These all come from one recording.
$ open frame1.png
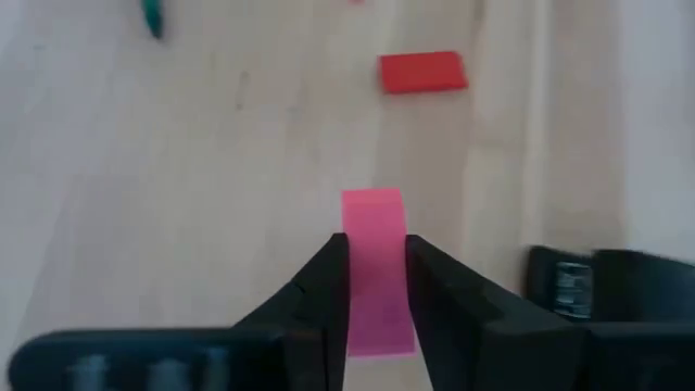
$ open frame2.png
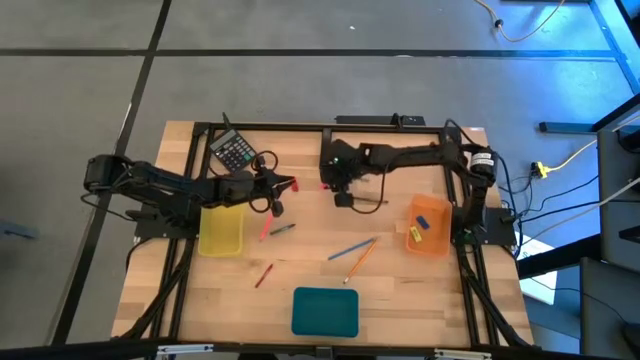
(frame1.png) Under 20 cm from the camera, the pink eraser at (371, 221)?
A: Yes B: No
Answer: A
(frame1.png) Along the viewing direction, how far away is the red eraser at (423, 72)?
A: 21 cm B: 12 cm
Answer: A
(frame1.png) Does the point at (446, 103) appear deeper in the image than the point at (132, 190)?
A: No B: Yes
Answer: B
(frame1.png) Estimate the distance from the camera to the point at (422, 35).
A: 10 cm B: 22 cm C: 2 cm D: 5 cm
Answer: B
